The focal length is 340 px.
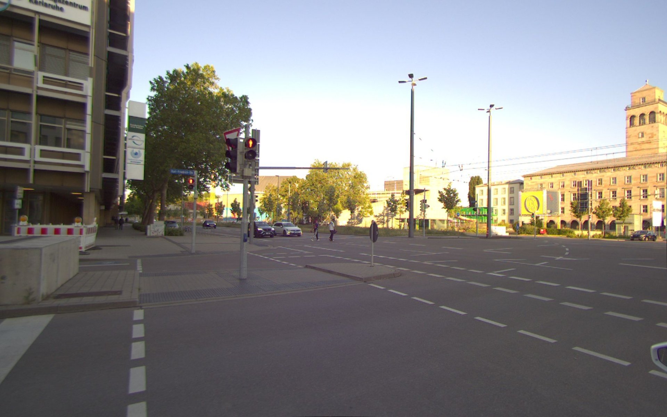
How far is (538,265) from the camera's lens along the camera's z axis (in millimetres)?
10724

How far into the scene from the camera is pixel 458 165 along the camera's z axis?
3649 cm

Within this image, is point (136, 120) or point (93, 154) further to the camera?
point (136, 120)

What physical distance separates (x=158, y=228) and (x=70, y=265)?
2509 cm

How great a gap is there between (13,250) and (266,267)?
5633mm

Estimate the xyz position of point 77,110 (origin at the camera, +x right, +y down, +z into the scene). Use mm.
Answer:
(-15860, -5905, 20970)

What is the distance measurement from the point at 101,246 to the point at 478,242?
2055 cm

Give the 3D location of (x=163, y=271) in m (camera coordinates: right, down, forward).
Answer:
(-4.31, 1.45, 8.57)

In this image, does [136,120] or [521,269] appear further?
[136,120]

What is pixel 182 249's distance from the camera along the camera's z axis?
50.7 ft

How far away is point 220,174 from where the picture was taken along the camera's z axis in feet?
148

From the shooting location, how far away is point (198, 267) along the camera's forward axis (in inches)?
372

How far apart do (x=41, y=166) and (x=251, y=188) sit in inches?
472

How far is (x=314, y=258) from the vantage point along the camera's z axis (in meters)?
12.4

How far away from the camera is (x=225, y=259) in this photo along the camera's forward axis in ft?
39.3

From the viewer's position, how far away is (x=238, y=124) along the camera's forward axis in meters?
8.32

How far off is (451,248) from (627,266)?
6913 millimetres

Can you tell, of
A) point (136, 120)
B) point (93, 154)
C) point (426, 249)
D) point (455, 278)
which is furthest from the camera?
point (136, 120)

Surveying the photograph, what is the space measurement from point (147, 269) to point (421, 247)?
1307 centimetres

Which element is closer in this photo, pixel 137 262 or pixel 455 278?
pixel 455 278

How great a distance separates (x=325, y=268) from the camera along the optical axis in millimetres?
9365

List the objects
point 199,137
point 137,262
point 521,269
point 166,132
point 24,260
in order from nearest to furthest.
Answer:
1. point 24,260
2. point 521,269
3. point 137,262
4. point 199,137
5. point 166,132

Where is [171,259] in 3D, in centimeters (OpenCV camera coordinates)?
(-573, 161, 1188)
